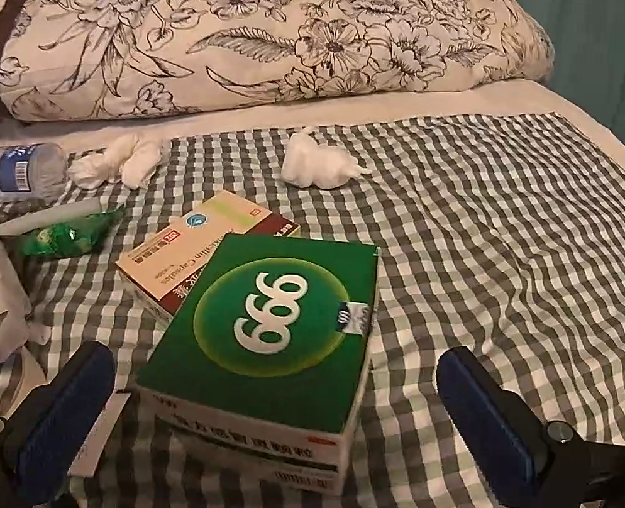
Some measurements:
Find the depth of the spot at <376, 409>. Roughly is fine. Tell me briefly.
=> The camera is separated from the spot at <376, 409> by 19 centimeters.
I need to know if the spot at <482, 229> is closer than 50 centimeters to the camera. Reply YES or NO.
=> YES
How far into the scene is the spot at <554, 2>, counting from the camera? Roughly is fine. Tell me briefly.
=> The z-distance from the camera to the spot at <554, 2> is 109 centimeters.
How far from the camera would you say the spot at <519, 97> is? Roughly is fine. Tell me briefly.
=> Measured from the camera, the spot at <519, 97> is 54 centimeters away.
